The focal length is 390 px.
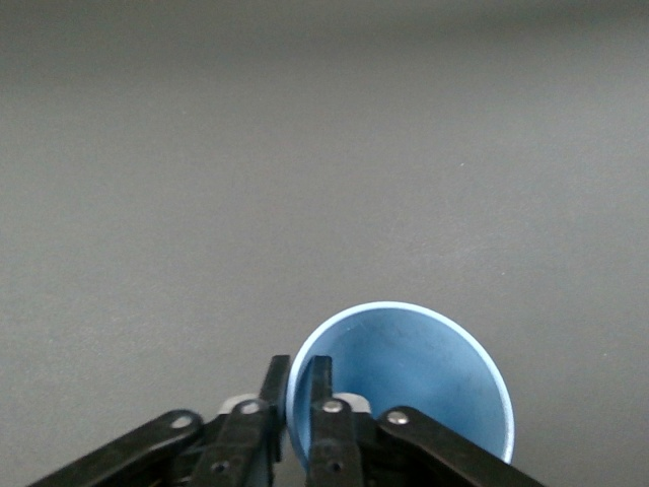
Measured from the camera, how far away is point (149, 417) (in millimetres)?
218

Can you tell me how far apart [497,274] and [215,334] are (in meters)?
0.192

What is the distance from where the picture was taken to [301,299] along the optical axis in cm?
25.0

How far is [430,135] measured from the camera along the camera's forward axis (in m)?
0.303

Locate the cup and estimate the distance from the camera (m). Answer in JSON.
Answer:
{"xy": [407, 380], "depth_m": 0.188}

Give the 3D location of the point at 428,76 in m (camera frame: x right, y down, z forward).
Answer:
(0.083, -0.141, 0.323)

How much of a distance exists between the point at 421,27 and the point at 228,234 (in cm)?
24.8

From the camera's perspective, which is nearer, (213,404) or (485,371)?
(485,371)

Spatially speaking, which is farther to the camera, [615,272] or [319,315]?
[615,272]

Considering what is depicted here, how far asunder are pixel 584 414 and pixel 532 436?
1.55 inches

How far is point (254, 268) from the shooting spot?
0.253 meters

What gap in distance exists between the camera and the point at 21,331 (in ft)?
0.735

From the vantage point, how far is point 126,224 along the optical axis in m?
0.252

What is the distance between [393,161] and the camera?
292 millimetres

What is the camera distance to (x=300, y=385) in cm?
15.0

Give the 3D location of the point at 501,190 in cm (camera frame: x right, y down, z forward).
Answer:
(13.1, -4.3, 29.5)

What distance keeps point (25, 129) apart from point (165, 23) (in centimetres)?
13.0

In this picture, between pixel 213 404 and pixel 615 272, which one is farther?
pixel 615 272
